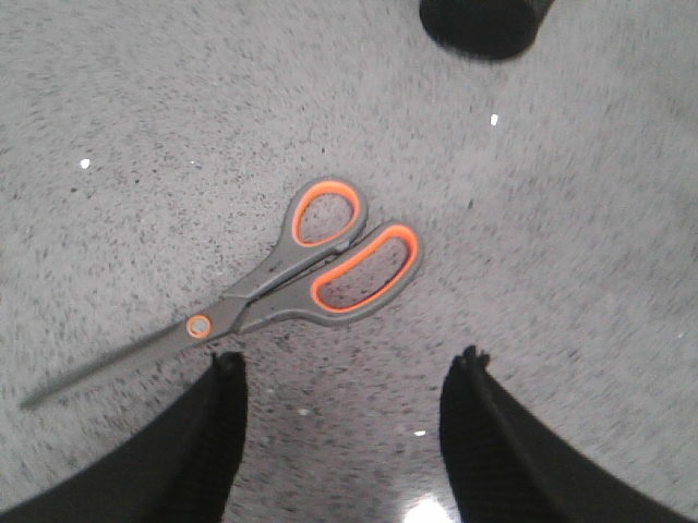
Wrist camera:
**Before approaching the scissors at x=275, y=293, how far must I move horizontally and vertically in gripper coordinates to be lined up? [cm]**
Left 3.4 centimeters, down 4.6 centimeters

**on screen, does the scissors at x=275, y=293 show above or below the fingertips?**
Above

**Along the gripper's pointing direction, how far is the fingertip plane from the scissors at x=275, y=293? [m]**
Approximately 0.142 meters

